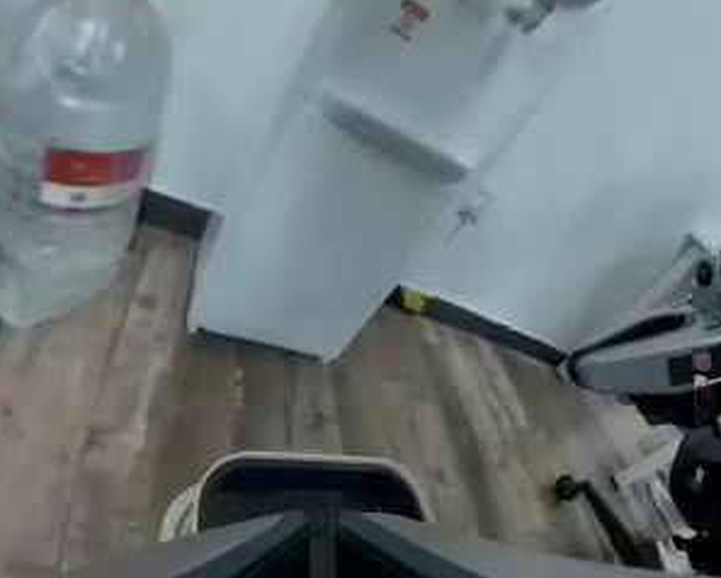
So how far is pixel 542,511 from pixel 195,431 in millimeters? Tell me briefly.

About 818 mm apart.

Camera-to-pixel 168,508 range in millimeters? Answer in a sentence.

It's 367 mm away.

From where this photo was taken, how far away is pixel 629,163 in millimeters? Tell me briefly.

879 mm from the camera.

Distance between pixel 450,103 and pixel 168,508 please
Give it in millimeters. Tell me briefly.

Estimated: 625 mm.

Of pixel 542,511 and pixel 450,103, which sits deeper in the scene? Answer in a sentence.

Pixel 542,511 is deeper.

